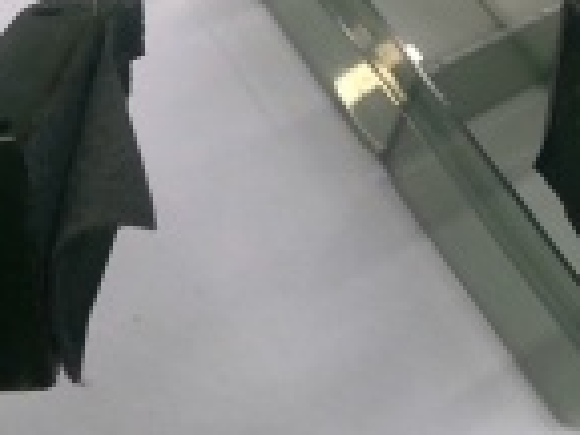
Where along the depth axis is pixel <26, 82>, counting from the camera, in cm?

8 centimeters

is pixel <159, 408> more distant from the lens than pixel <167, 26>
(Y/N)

N

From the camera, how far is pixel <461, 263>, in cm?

17 centimeters

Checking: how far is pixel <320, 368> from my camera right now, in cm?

17 centimeters

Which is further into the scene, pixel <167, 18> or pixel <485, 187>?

Pixel <167, 18>

